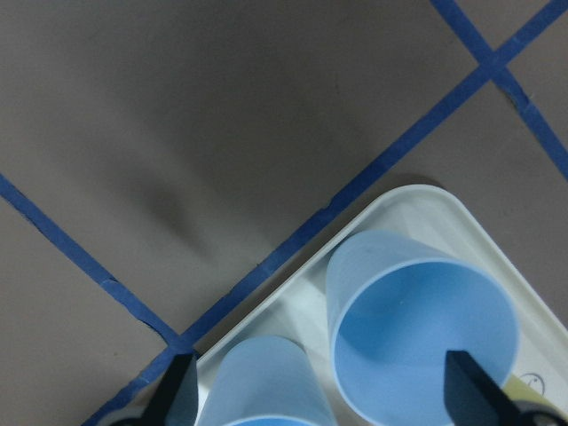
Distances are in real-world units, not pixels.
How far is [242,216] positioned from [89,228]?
0.09m

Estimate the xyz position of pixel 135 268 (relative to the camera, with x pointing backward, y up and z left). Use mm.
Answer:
(-235, -31, 86)

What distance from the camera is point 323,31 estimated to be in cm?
21.5

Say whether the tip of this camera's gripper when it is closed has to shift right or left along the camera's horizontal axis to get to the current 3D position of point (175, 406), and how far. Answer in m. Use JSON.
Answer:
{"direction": "left", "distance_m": 0.044}

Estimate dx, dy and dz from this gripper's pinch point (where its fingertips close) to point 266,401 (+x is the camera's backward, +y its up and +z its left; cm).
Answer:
(-1.3, -2.1, 2.1)

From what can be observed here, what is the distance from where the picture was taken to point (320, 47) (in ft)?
0.71

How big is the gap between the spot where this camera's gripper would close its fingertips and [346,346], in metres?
0.05

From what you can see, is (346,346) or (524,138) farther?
(524,138)

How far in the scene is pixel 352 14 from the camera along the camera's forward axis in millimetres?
214

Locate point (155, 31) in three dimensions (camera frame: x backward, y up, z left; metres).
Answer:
(-0.210, 0.093, 0.067)

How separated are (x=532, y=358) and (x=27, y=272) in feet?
1.02

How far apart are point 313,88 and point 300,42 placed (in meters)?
0.02

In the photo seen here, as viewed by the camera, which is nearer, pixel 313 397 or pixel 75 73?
pixel 313 397

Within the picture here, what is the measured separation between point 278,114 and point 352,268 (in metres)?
0.09

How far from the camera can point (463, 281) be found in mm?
191

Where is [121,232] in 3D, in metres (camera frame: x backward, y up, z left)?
(-0.230, -0.010, 0.092)

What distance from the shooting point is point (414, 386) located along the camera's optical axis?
0.637 ft

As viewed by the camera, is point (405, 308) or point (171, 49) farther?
point (405, 308)

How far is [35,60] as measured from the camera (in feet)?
0.69

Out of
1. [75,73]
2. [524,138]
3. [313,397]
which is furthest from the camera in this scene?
[524,138]

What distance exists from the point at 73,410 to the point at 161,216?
0.445 ft

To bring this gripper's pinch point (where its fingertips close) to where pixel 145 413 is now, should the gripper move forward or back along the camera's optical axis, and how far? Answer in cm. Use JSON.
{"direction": "back", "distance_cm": 4.9}

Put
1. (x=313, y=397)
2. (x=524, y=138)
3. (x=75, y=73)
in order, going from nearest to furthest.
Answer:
1. (x=313, y=397)
2. (x=75, y=73)
3. (x=524, y=138)

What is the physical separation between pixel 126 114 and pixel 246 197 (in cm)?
7.7

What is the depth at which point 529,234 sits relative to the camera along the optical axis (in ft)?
0.81

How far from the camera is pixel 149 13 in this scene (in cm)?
20.8

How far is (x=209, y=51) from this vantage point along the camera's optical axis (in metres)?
0.21
